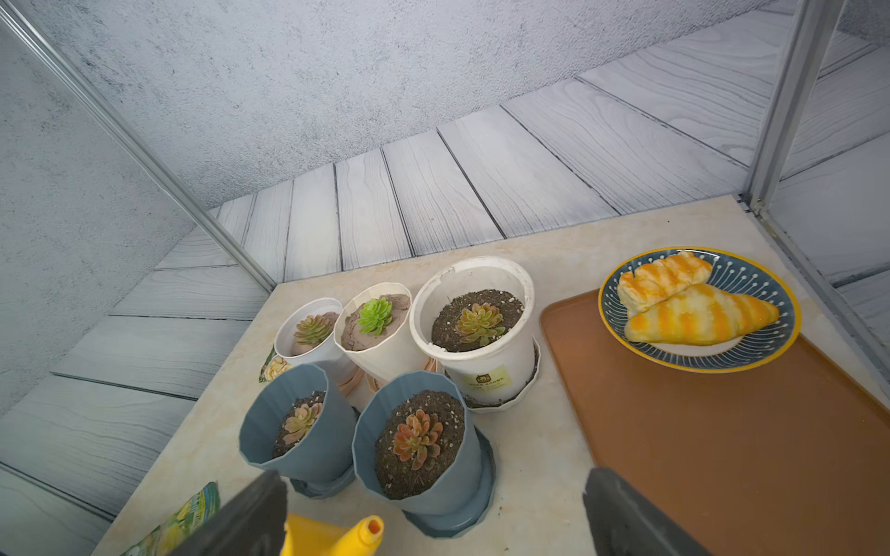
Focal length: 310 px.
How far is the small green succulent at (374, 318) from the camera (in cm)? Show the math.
Physical size ≈ 5.4 cm
Opposite edges: (370, 332), (383, 297)
Size in the image = √((383 - 370)² + (332 - 297)²) = 37 px
Depth = focal length × physical size / size in the image = 310 × 5.4 / 37 = 45.2 cm
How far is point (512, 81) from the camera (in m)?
0.518
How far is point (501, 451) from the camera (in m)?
0.403
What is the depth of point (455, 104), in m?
0.565
